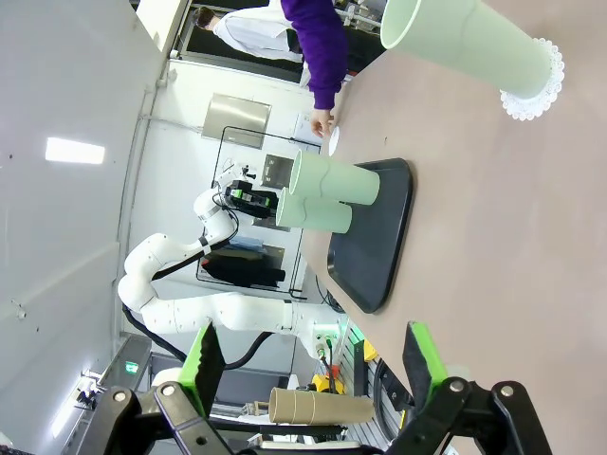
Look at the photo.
depth of the spot at pixel (338,426)
Measure in inches. Reply in plain English.
29.5 inches.
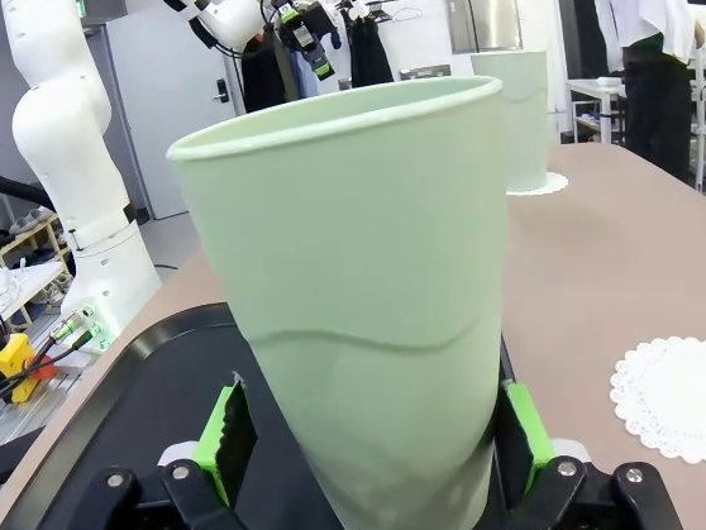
depth of the spot at pixel (400,339)
Measure in inches. Reply in plain English.
3.7 inches.
